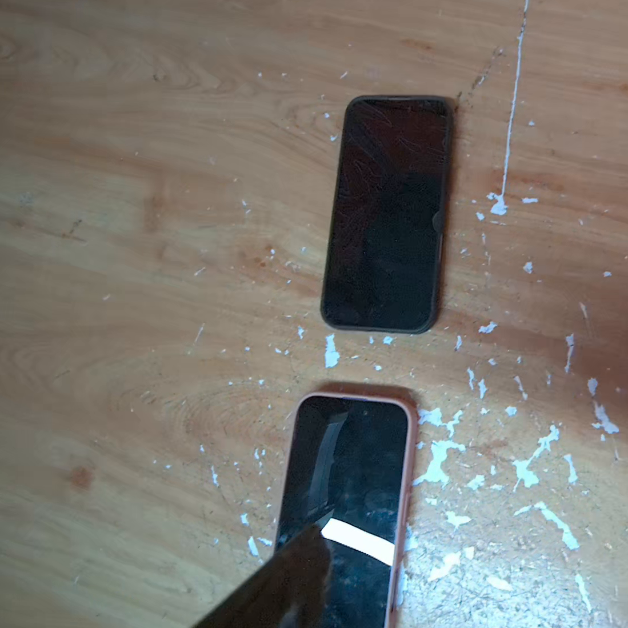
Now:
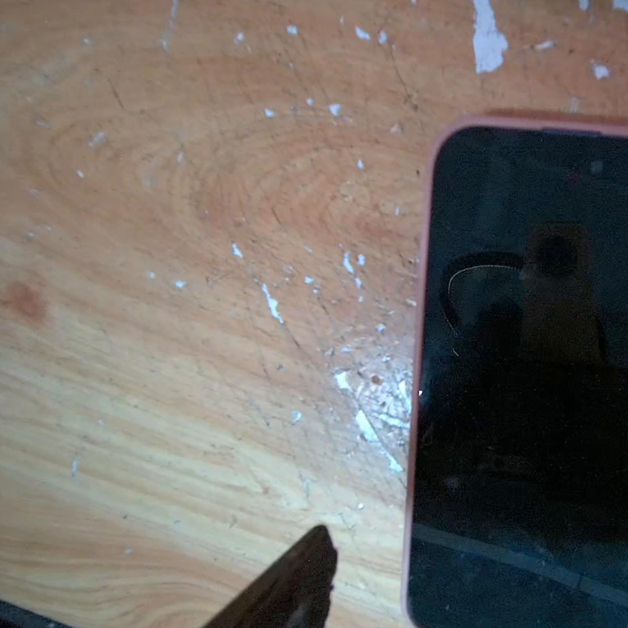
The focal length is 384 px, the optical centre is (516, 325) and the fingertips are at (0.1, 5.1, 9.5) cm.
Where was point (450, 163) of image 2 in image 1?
[304, 411]
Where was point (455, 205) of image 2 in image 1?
[304, 431]
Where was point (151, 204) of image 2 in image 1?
[164, 425]
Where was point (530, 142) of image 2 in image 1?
[339, 402]
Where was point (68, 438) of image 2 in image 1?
[78, 561]
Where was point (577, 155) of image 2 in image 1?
[358, 408]
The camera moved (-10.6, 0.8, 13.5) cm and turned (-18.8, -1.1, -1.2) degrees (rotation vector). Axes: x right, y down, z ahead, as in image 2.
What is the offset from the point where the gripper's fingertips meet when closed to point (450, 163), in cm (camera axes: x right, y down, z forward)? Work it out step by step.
Same point in image 1: (304, 411)
Lens distortion: small
Corrected for the turn = (304, 411) rotated by (18.8, 1.1, 1.2) degrees = (317, 279)
Disparity in x = 317 − 450 = -133 px
Pixels from centre = 317 − 516 = -199 px
Depth = (focal length × move right − pixels from centre × move ahead) / disparity = (384 × (-10.6) − (-199) × 13.5) / (-133) = (-4070.4 − (-2686.5)) / (-133) = -1383.9 / (-133) = 10.4 cm
Right of the camera ≈ -1.8 cm
Down from the camera ≈ -4.1 cm
Offset = (right, down, depth) − fingertips = (-1.8, -4.1, 10.4) − (0.1, 5.1, 9.5) = (-1.9, -9.2, 0.9) cm
Between the fingers? no
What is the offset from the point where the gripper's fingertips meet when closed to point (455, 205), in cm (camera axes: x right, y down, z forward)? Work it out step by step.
Same point in image 1: (304, 431)
Lens distortion: small
Corrected for the turn = (304, 431) rotated by (18.8, 1.1, 1.2) degrees = (319, 298)
Disparity in x = 319 − 455 = -136 px
Pixels from centre = 319 − 516 = -197 px
Depth = (focal length × move right − pixels from centre × move ahead) / disparity = (384 × (-10.6) − (-197) × 13.5) / (-136) = (-4070.4 − (-2659.5)) / (-136) = -1410.9 / (-136) = 10.4 cm
Right of the camera ≈ -1.6 cm
Down from the camera ≈ -3.0 cm
Offset = (right, down, depth) − fingertips = (-1.6, -3.0, 10.4) − (0.1, 5.1, 9.5) = (-1.7, -8.1, 0.9) cm
Between the fingers? no
